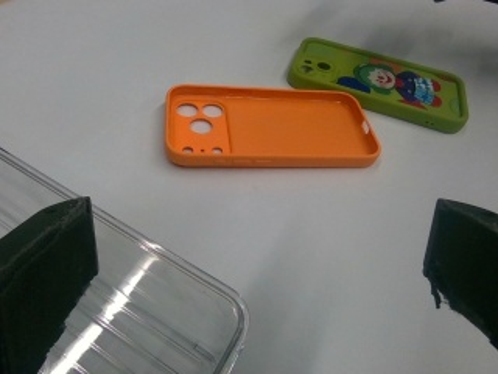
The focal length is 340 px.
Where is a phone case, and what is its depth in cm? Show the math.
Location: (400, 89)
Edges: (294, 57), (467, 108)
Span in the image = √((467 − 294)² + (108 − 57)²) = 180 px
Actual span ≈ 14.9 cm
Distance = focal length × actual span ÷ span in the image = 340 × 14.9 ÷ 180 = 28.1 cm
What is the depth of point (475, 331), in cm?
17.2
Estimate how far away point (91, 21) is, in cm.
33.2
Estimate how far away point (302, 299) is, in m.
0.174
